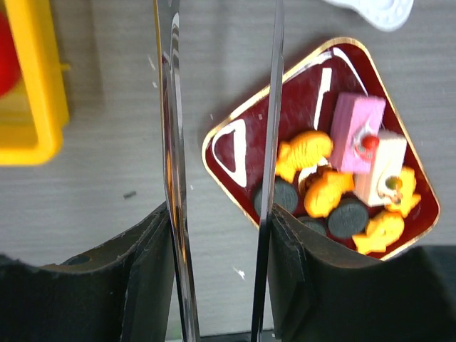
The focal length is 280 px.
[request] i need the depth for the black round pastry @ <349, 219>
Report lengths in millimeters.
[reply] Around 295 millimetres
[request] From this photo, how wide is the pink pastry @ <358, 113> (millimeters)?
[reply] Around 42 millimetres
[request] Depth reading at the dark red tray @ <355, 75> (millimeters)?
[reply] Around 251 millimetres
